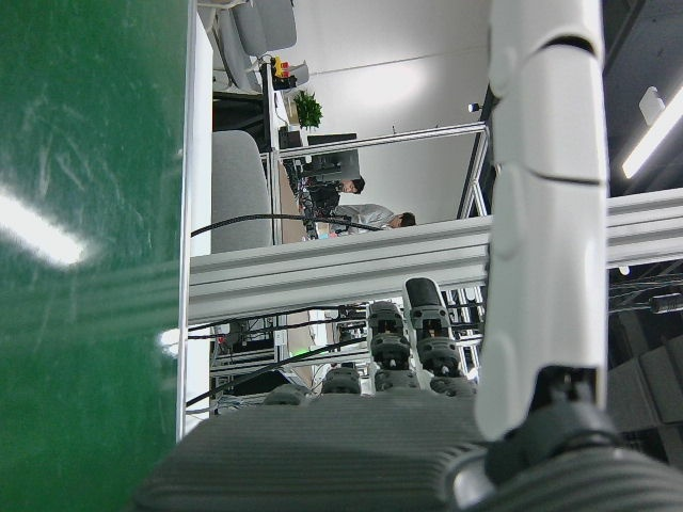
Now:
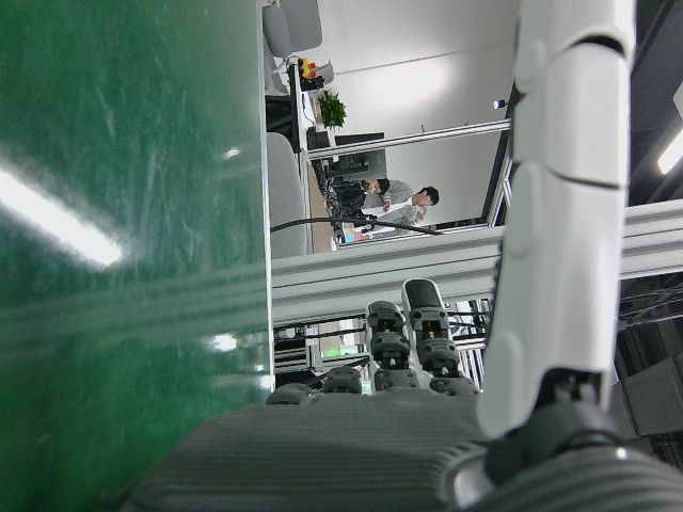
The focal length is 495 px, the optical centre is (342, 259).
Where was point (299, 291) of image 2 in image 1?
[236, 287]
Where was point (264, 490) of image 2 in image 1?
on the gripper
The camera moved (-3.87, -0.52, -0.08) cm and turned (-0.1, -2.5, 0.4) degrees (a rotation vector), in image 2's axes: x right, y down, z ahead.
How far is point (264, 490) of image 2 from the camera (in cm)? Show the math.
Same point in image 1: it moves with the camera, so can't triangulate
Depth by eye ≈ 7.6 cm
